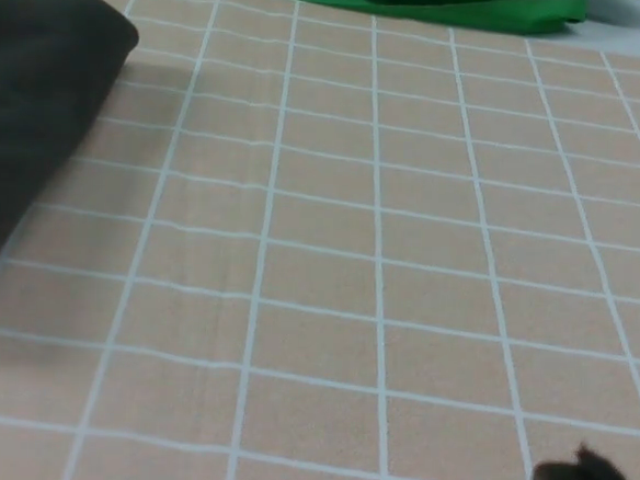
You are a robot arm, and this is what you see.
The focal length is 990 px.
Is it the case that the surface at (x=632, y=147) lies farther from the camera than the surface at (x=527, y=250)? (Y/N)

Y

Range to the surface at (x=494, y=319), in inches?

15.1 inches

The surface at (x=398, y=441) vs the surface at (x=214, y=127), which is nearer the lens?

the surface at (x=398, y=441)

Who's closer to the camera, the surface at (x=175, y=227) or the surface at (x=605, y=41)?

the surface at (x=175, y=227)

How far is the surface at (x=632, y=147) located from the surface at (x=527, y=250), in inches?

5.3 inches

